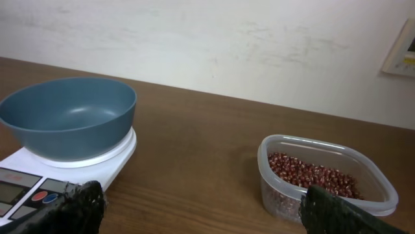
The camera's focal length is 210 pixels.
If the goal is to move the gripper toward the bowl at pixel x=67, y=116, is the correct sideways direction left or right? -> left
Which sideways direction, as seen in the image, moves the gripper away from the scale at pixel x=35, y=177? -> right
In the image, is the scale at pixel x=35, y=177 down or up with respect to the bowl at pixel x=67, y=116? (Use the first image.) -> down
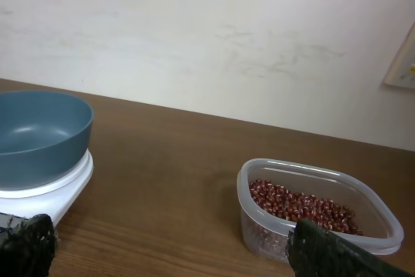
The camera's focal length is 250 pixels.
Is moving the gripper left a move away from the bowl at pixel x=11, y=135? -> No.
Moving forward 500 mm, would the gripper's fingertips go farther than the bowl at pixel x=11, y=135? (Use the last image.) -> Yes.
